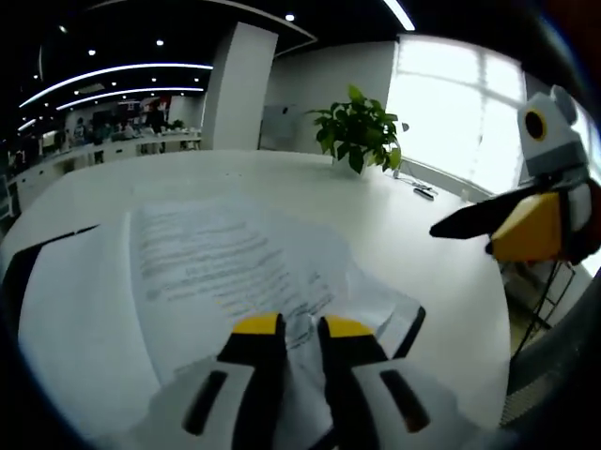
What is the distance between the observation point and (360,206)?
0.397 m

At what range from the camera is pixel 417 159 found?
192.9 centimetres

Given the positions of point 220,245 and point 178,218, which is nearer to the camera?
point 220,245

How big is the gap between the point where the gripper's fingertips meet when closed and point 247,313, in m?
0.039

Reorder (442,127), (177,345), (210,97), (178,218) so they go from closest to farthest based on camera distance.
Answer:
(177,345) < (178,218) < (442,127) < (210,97)

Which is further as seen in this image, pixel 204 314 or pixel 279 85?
pixel 279 85

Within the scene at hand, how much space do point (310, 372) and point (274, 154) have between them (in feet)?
3.309

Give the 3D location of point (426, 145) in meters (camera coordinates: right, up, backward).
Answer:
(1.434, 0.911, -1.812)

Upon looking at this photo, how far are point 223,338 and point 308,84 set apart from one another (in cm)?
352.7

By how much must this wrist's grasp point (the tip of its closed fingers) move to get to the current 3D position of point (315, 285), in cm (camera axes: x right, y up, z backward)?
(0.8, 1.0, -3.7)

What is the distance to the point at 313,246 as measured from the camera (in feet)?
0.687

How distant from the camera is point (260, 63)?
2119 millimetres

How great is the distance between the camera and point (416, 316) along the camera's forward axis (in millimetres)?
141

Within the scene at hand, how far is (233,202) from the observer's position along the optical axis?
0.287 metres

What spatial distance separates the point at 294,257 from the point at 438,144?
7.753 ft

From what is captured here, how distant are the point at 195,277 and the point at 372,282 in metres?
0.148

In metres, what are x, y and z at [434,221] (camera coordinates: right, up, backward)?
(0.334, 0.008, -0.419)

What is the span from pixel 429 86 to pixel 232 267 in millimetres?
2678

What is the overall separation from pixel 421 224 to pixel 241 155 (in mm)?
737

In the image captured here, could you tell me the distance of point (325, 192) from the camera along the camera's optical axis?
0.442 metres

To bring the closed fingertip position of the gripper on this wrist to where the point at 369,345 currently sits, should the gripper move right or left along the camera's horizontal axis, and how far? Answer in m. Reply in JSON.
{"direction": "right", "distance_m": 0.026}

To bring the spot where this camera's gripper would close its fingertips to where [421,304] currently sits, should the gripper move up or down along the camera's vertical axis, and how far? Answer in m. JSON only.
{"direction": "down", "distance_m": 0.020}

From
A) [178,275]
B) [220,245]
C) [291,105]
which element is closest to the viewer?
[178,275]

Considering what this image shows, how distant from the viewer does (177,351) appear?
0.255ft

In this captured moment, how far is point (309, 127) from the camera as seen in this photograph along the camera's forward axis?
2.807 m

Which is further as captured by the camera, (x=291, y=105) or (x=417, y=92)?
(x=291, y=105)

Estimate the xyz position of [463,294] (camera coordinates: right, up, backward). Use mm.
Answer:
(200, -87, -172)
